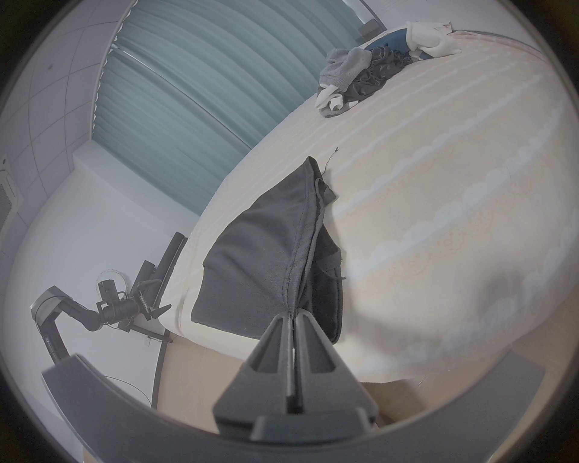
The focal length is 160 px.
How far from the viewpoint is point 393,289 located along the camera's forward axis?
9.4 cm

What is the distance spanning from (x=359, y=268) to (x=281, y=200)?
14.4 cm

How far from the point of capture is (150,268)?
173.1cm

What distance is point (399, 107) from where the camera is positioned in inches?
7.23

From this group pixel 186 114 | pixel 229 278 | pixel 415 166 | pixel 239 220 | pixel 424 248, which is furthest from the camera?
pixel 186 114

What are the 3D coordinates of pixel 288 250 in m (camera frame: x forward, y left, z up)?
(0.159, 0.001, -0.019)

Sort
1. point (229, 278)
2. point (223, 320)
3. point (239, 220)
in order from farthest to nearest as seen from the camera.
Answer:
point (239, 220), point (229, 278), point (223, 320)

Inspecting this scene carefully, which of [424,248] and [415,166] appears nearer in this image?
[424,248]

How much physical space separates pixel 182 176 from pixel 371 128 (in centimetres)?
248.2

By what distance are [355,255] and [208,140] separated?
206.6cm

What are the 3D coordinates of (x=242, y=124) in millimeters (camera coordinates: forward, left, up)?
(1430, 498, 1145)

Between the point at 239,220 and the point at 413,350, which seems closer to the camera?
the point at 413,350

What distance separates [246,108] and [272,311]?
1813 millimetres

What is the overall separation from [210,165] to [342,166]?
6.911ft

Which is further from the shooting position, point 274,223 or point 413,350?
point 274,223

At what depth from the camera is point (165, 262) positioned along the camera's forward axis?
188.6 centimetres

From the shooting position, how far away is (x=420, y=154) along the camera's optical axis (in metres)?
0.124

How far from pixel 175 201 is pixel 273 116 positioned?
2106mm

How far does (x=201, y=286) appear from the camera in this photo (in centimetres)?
27.2

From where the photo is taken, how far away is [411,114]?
156 mm

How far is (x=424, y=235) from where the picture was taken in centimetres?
9.4

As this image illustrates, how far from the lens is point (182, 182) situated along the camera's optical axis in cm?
201.7

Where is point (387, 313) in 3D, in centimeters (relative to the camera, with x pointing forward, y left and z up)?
(8.9, -6.7, -5.5)
